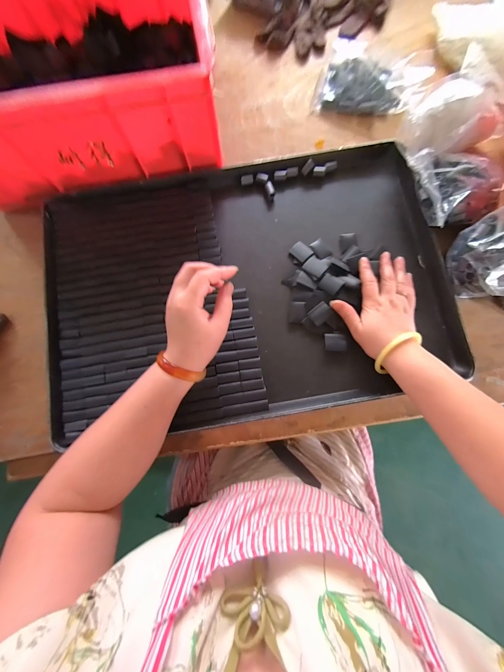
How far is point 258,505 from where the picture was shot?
0.271 metres

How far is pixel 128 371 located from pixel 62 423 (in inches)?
4.46

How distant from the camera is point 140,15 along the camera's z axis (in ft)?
1.357

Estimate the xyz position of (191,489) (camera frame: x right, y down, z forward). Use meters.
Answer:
(-0.103, 0.260, 0.417)

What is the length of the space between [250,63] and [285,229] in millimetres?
351

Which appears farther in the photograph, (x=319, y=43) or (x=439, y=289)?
(x=319, y=43)

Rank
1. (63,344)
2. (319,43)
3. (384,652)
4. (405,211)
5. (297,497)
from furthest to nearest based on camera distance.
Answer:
(319,43) > (405,211) > (63,344) > (297,497) > (384,652)

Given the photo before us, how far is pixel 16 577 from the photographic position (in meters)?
0.214

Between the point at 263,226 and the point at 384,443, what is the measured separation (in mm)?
1089

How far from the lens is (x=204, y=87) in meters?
0.298

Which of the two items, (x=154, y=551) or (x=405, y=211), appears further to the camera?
(x=405, y=211)

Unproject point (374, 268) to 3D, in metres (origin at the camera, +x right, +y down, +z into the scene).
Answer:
(0.189, -0.105, 0.381)

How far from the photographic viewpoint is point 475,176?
1.159 feet

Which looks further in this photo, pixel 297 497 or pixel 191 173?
pixel 191 173

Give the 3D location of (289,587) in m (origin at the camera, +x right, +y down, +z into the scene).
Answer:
(0.031, 0.208, 0.203)

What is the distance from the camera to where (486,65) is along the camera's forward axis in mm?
426

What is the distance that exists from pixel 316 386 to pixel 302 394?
2.4 cm

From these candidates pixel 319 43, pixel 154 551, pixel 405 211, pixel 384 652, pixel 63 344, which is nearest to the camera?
pixel 384 652

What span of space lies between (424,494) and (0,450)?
4.142 ft

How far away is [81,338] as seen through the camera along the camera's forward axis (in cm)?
36.6

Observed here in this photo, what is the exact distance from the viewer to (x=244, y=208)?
40.8 centimetres

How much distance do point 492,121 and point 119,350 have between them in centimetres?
65.9

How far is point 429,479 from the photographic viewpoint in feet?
3.069
